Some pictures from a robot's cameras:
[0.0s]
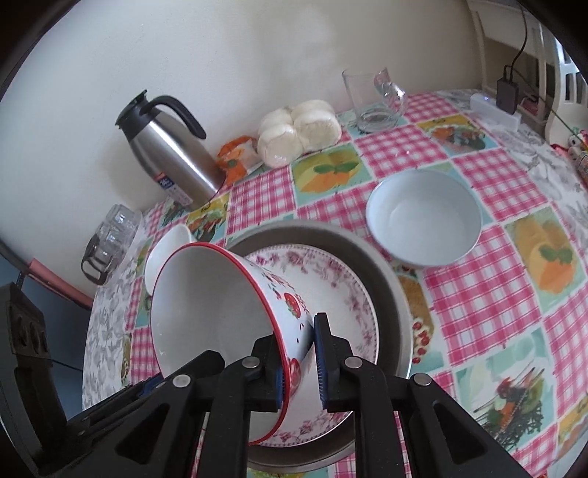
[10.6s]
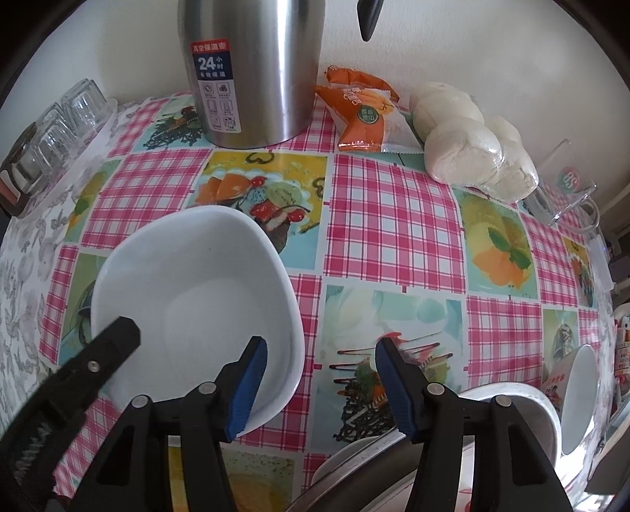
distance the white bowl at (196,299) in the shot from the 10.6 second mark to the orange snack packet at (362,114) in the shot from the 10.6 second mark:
203 mm.
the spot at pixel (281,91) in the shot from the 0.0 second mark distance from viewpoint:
405 mm.
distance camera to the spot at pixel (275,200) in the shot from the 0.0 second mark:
345 mm.
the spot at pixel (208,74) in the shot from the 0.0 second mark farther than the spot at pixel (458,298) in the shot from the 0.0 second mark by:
161 mm.
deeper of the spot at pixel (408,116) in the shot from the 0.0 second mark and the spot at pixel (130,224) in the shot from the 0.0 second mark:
The spot at pixel (130,224) in the shot from the 0.0 second mark.
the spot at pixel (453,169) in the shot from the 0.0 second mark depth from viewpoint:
241 mm.
